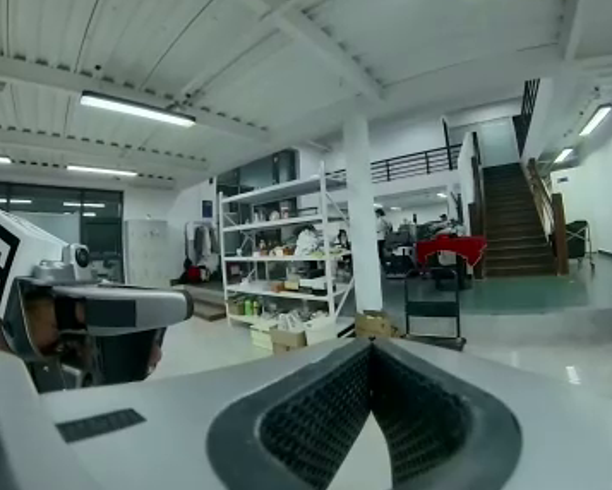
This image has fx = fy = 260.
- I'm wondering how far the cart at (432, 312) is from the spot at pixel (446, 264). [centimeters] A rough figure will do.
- Estimated: 232 cm.
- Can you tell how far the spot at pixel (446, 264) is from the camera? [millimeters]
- Around 4023 mm.
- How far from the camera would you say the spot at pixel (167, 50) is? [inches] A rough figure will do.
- 74 in or so.
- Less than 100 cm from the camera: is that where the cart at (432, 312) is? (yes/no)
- no
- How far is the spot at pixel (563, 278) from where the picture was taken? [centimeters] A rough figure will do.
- Somewhere near 251 cm.
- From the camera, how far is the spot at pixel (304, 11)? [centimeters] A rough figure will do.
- I'd say 151 cm.
